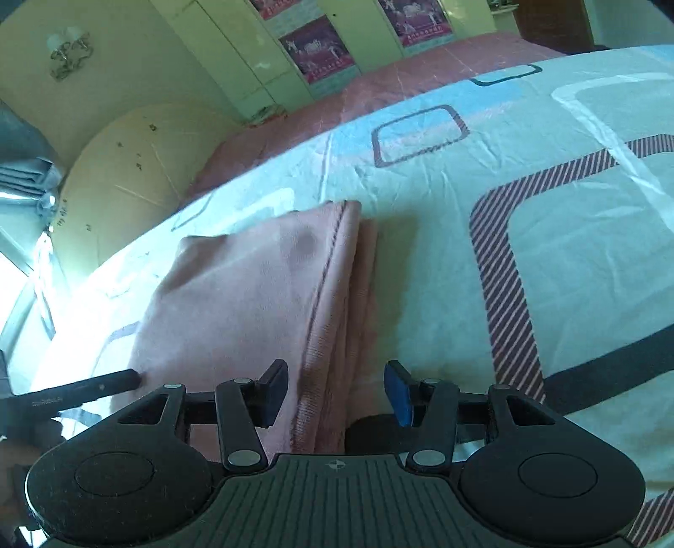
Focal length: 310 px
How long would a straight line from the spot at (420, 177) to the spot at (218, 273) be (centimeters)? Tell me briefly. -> Straight line: 19.0 centimetres.
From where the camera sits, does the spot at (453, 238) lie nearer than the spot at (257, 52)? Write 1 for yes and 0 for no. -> 1
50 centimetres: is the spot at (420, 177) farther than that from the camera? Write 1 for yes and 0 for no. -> 0
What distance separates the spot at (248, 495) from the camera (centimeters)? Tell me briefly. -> Roughly 4.6 centimetres.
